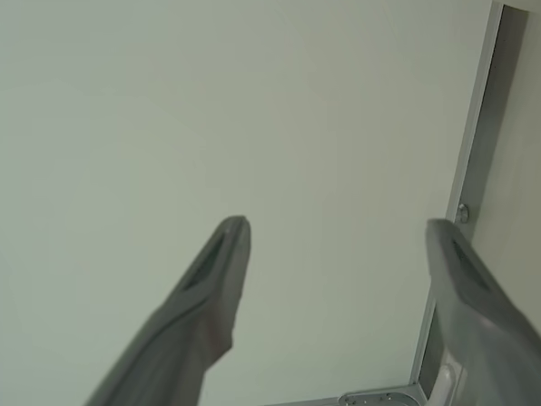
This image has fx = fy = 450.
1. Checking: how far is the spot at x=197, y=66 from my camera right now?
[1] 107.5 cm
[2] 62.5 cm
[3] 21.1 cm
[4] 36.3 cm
2
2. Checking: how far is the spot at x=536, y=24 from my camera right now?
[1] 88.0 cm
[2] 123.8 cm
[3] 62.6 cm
3
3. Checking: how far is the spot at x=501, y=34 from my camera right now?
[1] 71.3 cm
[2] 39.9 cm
1
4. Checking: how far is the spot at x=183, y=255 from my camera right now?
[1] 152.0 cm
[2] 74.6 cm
2
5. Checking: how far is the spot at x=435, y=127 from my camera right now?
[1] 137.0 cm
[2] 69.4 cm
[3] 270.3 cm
2
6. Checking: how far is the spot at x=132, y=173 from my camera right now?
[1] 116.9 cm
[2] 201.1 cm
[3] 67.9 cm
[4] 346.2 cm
3
